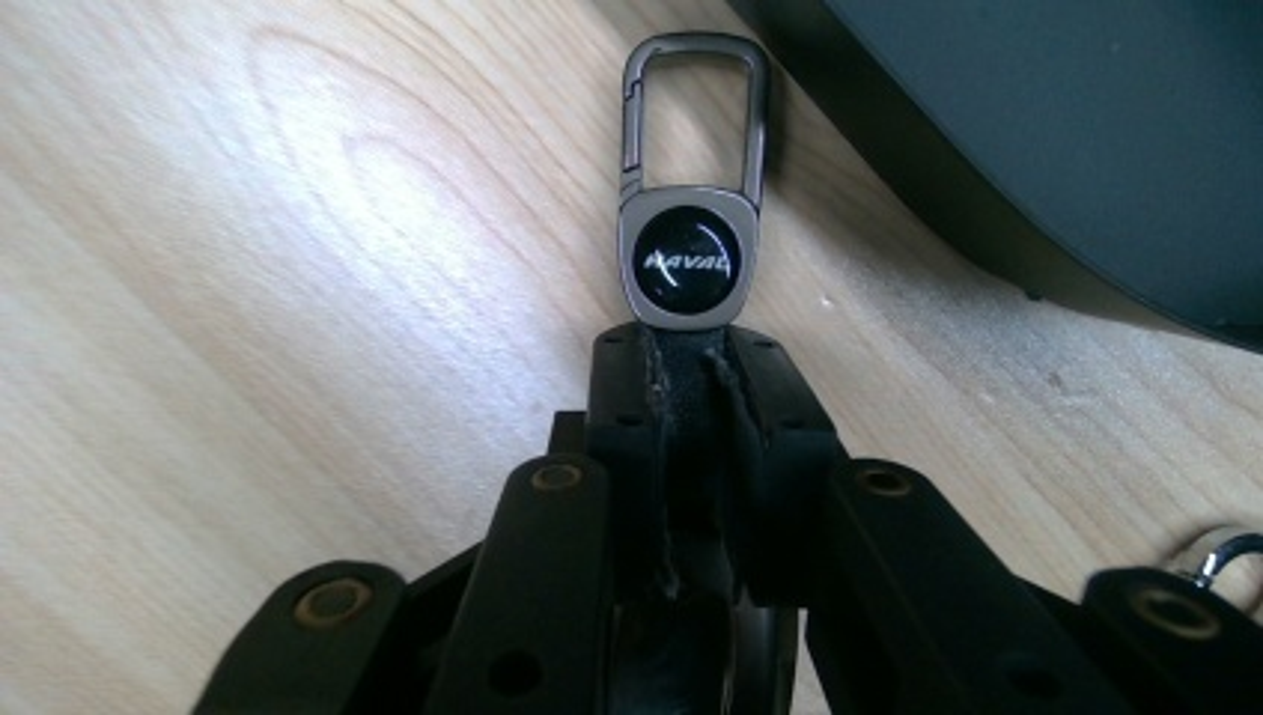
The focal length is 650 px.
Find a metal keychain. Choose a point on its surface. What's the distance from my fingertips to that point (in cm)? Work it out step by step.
Where the fingertips would meet: at (681, 395), depth ≈ 11.2 cm
Metal keychain: at (686, 224), depth ≈ 8.2 cm
Ahead = object depth - fingertip depth = 8.2 - 11.2 = -3.0 cm
Right of the fingertips ≈ -0.2 cm
Down from the fingertips ≈ -2.3 cm
Distance = sqrt(ahead^2 + right^2 + down^2) = sqrt((-3.0)^2 + (-0.2)^2 + (-2.3)^2) = 3.8 cm
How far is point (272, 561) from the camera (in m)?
0.118
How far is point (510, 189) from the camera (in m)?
0.103
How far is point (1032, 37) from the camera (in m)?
0.095
